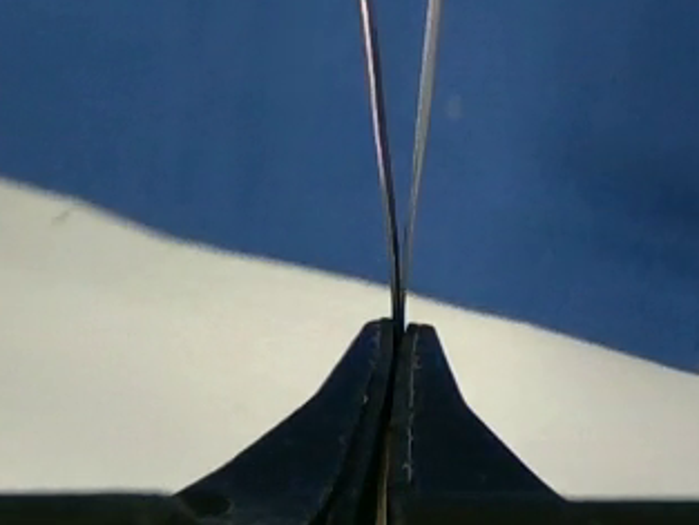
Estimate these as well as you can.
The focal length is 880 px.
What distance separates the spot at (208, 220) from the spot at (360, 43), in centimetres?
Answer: 6.4 centimetres
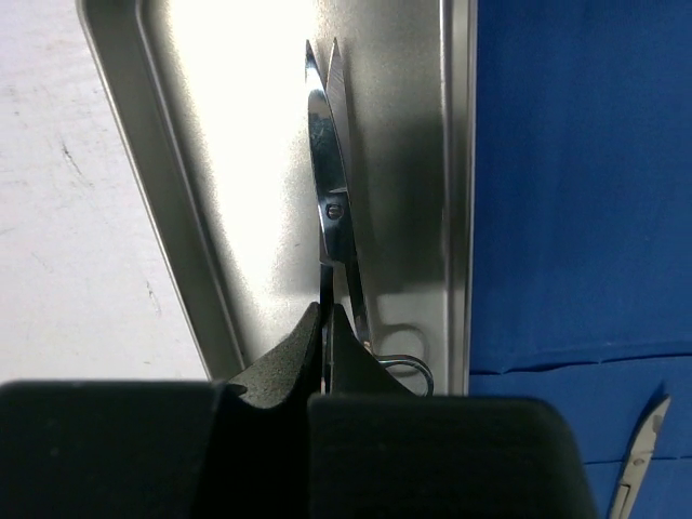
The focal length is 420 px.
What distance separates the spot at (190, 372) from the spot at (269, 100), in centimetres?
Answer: 12.1 centimetres
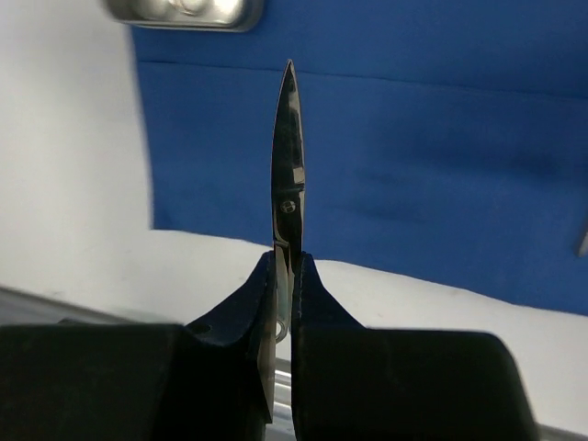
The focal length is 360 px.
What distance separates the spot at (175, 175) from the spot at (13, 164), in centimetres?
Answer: 17.6 centimetres
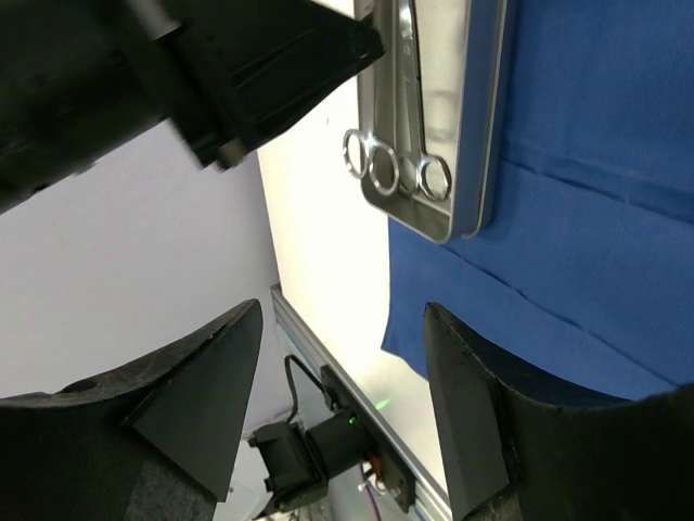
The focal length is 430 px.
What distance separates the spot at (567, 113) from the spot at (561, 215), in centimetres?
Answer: 4.4 centimetres
